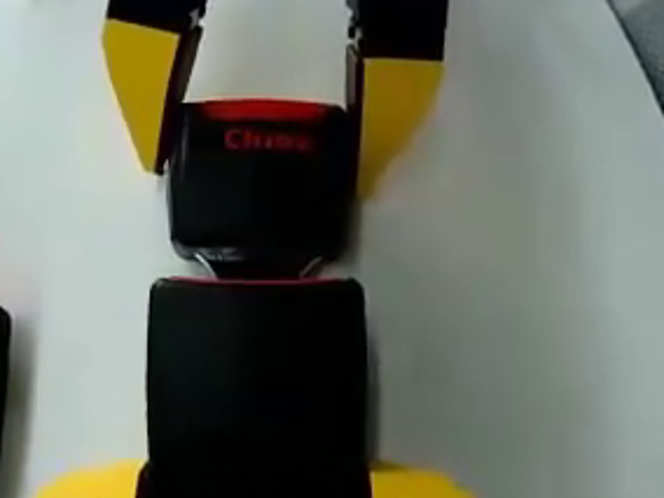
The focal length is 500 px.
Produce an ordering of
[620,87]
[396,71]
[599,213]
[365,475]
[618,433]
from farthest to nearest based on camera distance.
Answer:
[620,87] > [599,213] > [618,433] > [396,71] > [365,475]

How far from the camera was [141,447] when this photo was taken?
11.9cm

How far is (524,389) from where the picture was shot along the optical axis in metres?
0.141

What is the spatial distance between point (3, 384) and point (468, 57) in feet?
0.649

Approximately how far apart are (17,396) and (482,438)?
0.445 ft

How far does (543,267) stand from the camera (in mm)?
155

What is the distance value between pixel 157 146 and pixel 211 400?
76 mm

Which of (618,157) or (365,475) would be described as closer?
(365,475)

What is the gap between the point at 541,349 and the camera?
0.478ft

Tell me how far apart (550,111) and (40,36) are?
20.4 centimetres

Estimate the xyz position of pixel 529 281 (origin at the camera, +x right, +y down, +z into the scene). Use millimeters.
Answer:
(65, 11, 152)

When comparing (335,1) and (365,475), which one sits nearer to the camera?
(365,475)

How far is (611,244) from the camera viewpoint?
16.3cm

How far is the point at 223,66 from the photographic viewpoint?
16.1 centimetres

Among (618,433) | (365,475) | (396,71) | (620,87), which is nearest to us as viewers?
(365,475)

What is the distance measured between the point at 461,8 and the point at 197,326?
0.172 meters

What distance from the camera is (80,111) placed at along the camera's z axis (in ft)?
0.486

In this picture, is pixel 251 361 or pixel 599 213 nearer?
pixel 251 361

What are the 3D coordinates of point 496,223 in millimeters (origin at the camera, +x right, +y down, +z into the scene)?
(55, -8, 157)

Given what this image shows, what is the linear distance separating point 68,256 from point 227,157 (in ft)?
0.191

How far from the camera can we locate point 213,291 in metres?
0.101

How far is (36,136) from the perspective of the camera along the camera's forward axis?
0.143m

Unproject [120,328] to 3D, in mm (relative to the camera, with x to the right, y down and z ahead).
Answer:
(-59, 23, 128)
